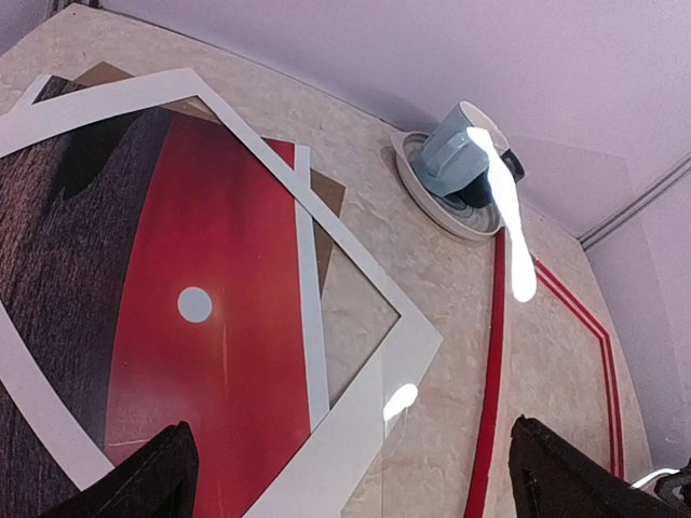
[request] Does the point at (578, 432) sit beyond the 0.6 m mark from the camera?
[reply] No.
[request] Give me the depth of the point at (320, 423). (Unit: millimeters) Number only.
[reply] 244
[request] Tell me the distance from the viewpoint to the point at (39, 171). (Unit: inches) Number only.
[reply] 8.6
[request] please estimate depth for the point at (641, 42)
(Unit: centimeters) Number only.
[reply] 43.3
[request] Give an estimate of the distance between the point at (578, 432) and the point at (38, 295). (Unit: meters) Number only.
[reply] 0.587
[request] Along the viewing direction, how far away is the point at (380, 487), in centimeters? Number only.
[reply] 24.2
